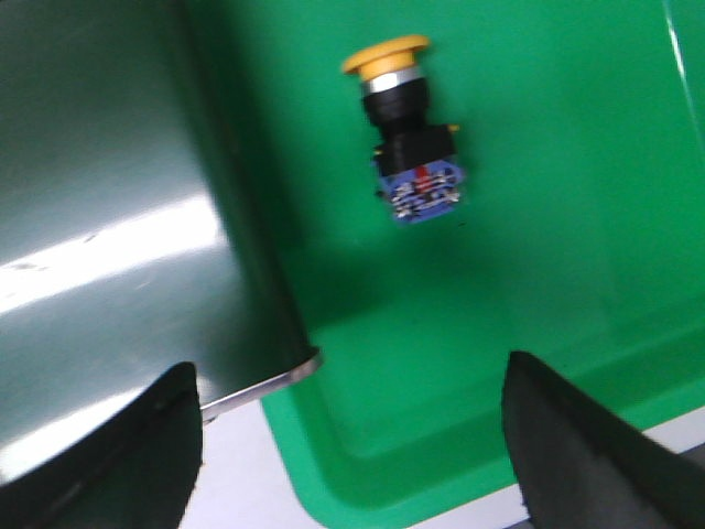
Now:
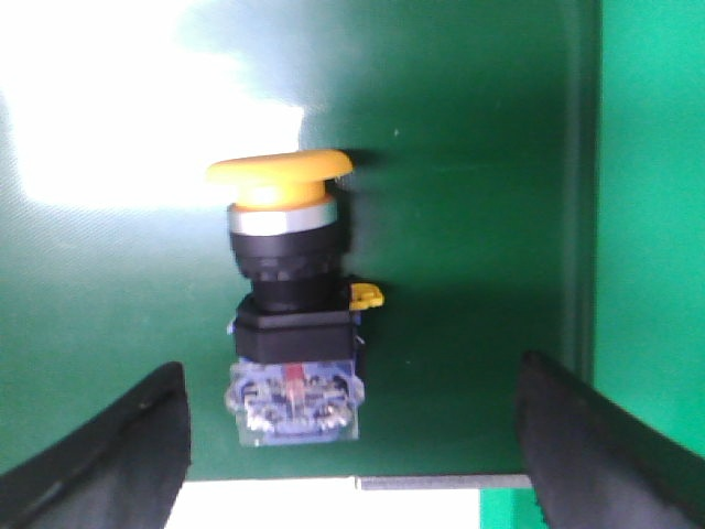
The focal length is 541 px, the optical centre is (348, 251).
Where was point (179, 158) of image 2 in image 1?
out of view
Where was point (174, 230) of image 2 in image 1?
out of view
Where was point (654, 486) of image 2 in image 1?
on the gripper
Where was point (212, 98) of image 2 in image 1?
out of view
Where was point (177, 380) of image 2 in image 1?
on the gripper
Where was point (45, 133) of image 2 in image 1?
out of view
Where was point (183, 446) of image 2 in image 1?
on the gripper
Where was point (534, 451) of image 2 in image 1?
on the gripper
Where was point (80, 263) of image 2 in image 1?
out of view
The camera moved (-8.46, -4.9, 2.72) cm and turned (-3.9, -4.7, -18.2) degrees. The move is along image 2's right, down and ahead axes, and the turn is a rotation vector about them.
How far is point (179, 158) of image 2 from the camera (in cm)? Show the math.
In image 1: out of view, so can't triangulate
Depth ≈ 15.9 cm
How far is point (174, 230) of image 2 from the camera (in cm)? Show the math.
In image 1: out of view, so can't triangulate
Depth ≈ 16.3 cm
